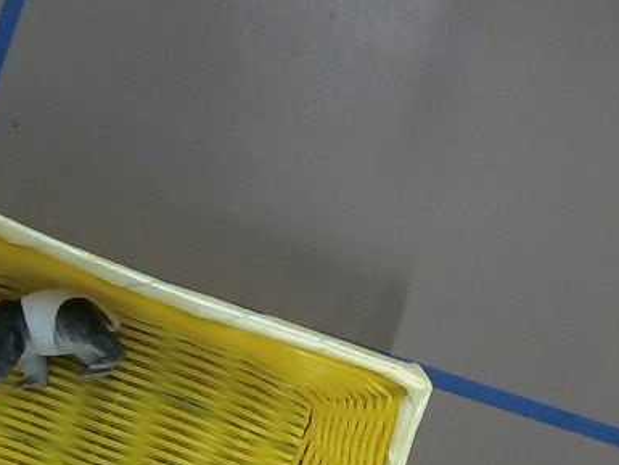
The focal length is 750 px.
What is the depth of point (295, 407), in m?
0.39
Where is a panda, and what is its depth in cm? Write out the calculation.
Position in the image: (52, 322)
Opposite edges: (21, 300), (35, 386)
Apparent size = √((35 − 21)² + (386 − 300)²) = 87 px
Actual size ≈ 4.4 cm
Distance from the camera = focal length × actual size / apparent size = 750 × 4.4 / 87 = 37.9 cm
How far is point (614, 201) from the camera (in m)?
0.41
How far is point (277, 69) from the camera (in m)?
0.39
